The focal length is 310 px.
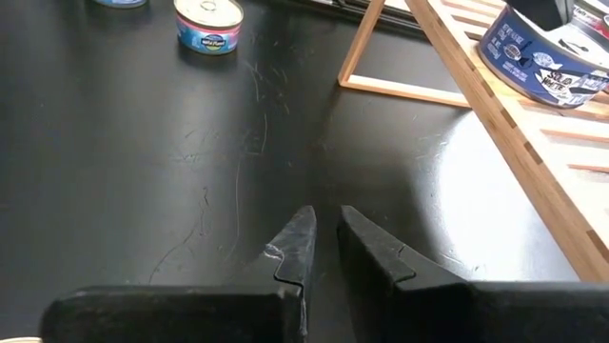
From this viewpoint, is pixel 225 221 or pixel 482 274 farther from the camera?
pixel 482 274

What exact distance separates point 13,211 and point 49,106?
0.114m

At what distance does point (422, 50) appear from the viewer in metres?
0.597

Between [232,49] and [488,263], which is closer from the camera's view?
[488,263]

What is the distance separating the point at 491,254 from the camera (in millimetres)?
336

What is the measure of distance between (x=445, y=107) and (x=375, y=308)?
49.6cm

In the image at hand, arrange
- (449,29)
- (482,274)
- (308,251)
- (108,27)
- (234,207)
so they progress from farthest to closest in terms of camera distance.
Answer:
(108,27) > (482,274) > (234,207) > (449,29) > (308,251)

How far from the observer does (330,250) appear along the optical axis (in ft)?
0.940

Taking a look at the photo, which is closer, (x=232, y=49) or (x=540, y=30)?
(x=540, y=30)

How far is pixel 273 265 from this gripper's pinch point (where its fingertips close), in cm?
4.6

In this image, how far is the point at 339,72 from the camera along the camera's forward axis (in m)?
0.451

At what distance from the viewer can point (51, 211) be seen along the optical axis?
23.8cm

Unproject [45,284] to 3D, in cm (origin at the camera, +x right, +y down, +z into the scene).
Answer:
(-17.6, 7.8, 20.9)

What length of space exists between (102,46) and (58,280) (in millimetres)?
276

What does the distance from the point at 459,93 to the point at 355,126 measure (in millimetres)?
250

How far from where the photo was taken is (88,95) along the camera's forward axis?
1.027ft

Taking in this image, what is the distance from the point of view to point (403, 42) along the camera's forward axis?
59.6 cm

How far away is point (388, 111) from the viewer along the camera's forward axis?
44.4 centimetres

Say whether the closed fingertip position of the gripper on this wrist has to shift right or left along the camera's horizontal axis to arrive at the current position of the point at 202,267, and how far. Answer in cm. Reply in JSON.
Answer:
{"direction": "left", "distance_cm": 9.0}

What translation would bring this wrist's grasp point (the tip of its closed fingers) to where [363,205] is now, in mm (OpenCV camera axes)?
(54, 19, 219)

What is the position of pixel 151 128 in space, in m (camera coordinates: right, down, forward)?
(-0.152, -0.042, 0.311)

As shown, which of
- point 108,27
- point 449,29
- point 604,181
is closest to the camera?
point 604,181

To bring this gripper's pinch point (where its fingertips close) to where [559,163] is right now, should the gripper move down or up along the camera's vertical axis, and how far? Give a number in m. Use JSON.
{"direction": "up", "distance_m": 0.022}

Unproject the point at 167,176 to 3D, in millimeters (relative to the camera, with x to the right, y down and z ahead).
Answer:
(-124, 6, 284)

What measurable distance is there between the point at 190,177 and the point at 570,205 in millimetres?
275

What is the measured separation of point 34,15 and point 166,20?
145 millimetres

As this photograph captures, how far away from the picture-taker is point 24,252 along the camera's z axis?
0.217 m
